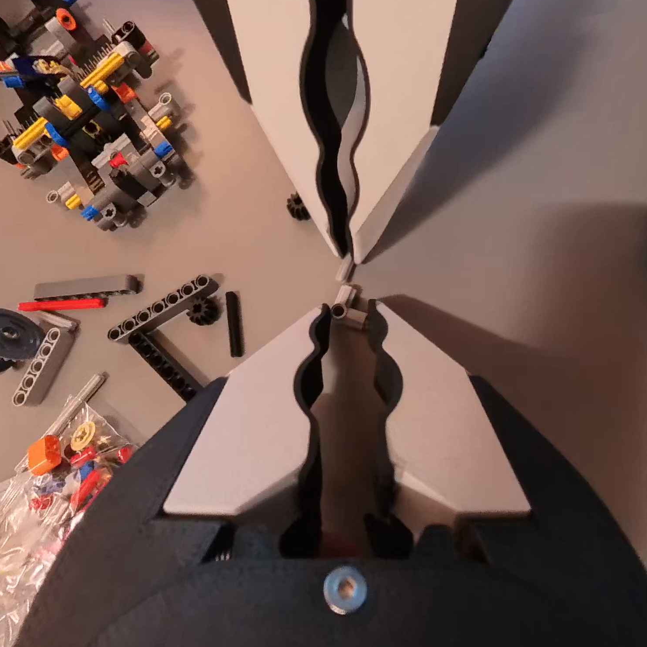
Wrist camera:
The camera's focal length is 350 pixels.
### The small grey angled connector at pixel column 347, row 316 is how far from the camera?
15.0cm.

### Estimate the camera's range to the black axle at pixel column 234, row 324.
16.3cm.

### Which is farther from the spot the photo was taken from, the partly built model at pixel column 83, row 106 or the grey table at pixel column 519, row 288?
The partly built model.

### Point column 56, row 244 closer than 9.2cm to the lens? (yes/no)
No.

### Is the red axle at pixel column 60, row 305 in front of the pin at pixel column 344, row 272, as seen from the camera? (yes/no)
No.

